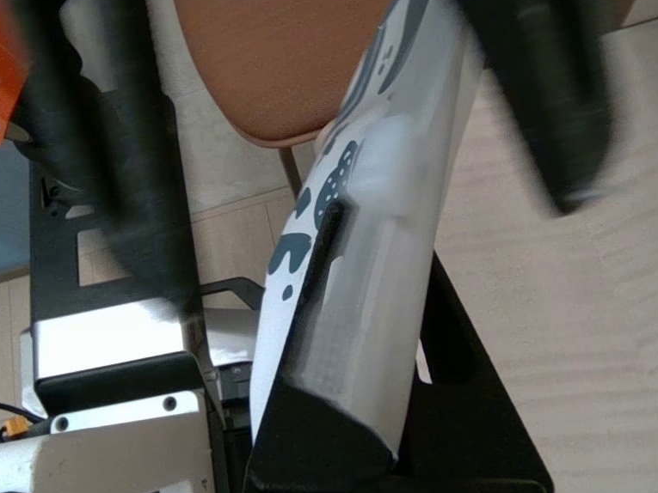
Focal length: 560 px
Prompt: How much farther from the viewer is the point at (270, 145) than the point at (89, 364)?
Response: 8.5 in

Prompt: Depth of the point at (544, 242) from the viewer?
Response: 11.7 in

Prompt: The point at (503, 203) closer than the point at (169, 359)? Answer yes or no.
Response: yes

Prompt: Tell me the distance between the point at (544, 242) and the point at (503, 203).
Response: 1.2 in

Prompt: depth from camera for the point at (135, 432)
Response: 13.6 in

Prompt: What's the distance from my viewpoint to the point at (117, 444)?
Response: 12.6 in

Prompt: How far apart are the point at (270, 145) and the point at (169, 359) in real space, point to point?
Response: 12.7 in

